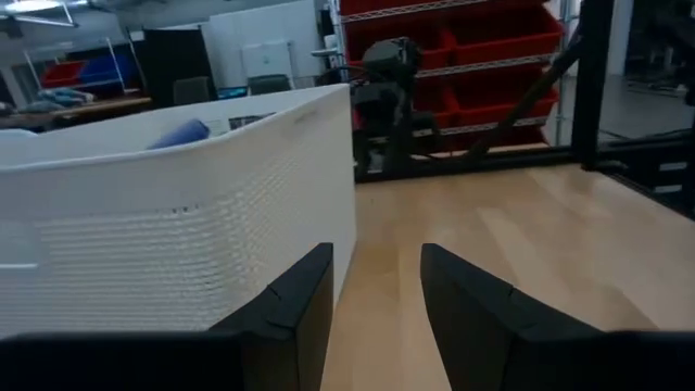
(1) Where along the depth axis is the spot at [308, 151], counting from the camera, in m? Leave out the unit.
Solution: 0.27
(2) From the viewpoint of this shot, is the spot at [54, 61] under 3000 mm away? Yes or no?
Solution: No
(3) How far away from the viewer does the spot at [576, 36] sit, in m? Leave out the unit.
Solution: 0.60
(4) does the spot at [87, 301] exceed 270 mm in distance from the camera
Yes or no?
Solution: No
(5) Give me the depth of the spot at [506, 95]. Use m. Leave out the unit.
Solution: 1.70
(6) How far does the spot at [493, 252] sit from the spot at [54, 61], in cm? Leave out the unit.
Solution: 575
